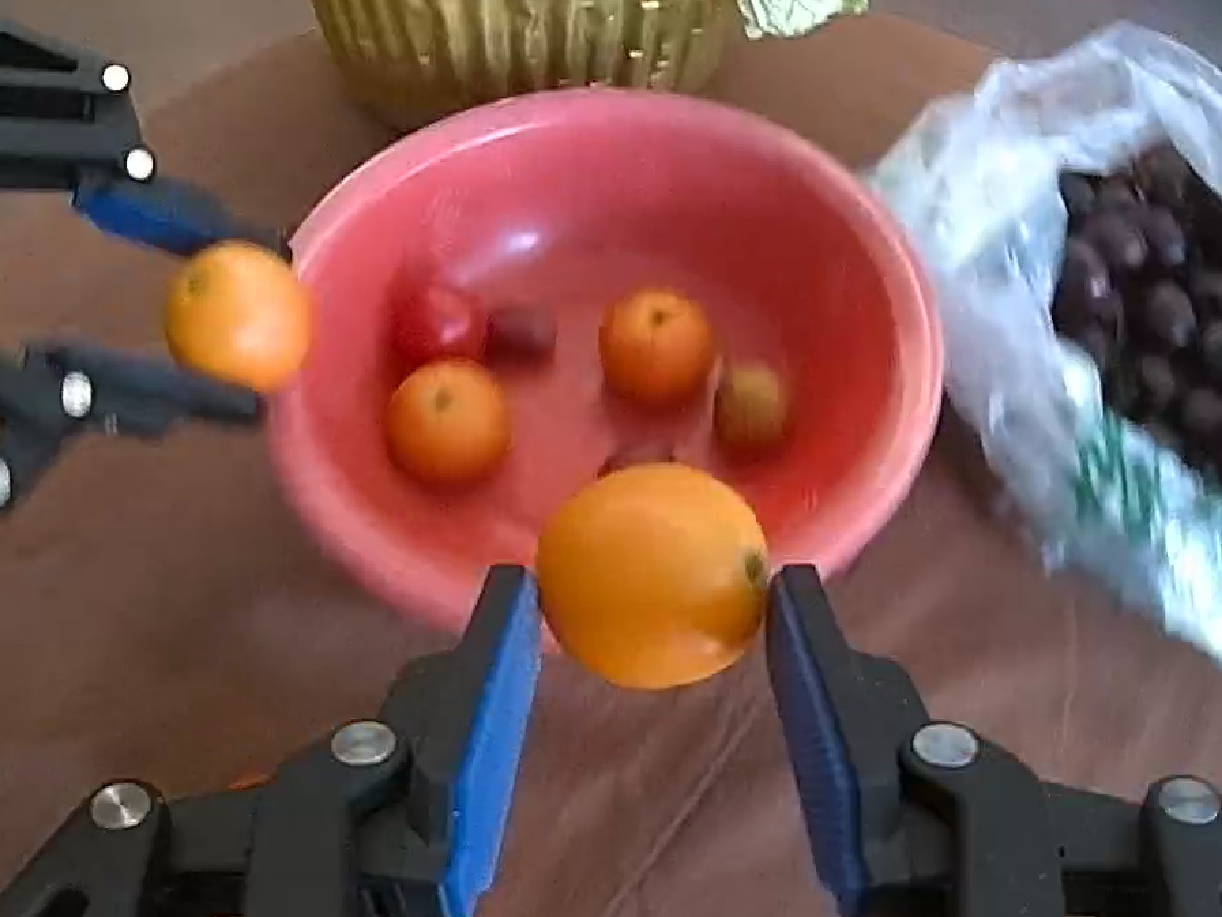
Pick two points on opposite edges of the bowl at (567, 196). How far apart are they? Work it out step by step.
True size ≈ 18.4 cm
Edge pixels: (285, 391), (931, 298)
Size in the image = √((931 - 285)² + (391 - 298)²) = 653 px
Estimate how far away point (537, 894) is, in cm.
18.7
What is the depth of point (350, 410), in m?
0.24
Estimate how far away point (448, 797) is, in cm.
7.2
